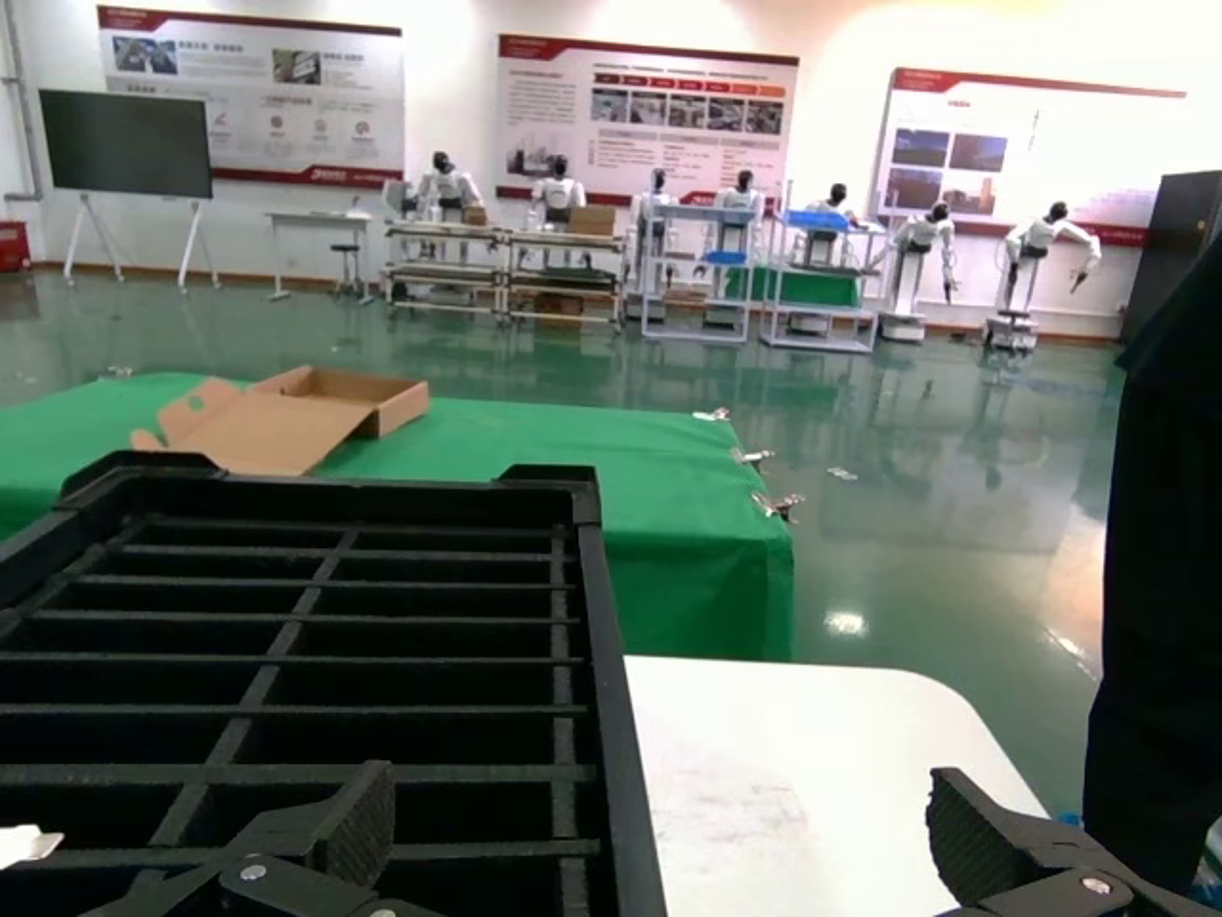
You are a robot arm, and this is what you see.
The dark screen seen at column 125, row 144 measures 0.83 m across.
A ruler laid along the dark screen seen at column 125, row 144 would read about 1.43 m.
